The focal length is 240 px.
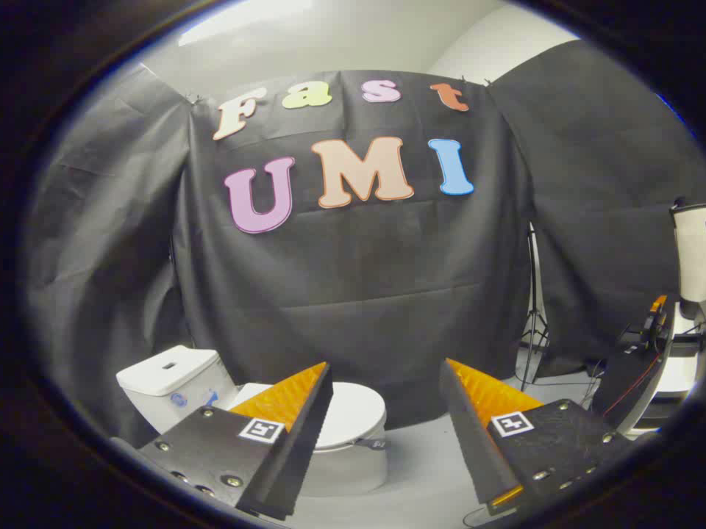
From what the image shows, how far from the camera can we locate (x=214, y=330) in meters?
0.88

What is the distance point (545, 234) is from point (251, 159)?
1385mm

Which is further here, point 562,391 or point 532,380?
point 532,380

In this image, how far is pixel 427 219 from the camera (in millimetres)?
895

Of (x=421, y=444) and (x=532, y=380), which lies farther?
(x=532, y=380)

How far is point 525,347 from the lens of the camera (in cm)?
94.1

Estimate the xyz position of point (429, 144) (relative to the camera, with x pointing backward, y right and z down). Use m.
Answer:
(-0.906, 0.314, -0.616)

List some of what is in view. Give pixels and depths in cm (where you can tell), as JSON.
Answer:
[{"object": "light stand", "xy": [533, 308], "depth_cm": 88.7}, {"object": "tank", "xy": [170, 383]}]

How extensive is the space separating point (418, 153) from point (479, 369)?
3.712 ft

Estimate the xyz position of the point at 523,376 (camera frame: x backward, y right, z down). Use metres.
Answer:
(-0.861, 0.841, 0.651)

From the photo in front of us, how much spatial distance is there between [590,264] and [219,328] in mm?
1615

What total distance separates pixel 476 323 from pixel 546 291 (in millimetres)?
422

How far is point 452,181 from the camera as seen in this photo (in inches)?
35.02

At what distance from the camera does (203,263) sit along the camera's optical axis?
902 millimetres

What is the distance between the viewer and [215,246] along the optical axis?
0.93m

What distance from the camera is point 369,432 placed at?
40.6 cm

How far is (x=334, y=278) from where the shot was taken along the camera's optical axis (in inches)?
36.02
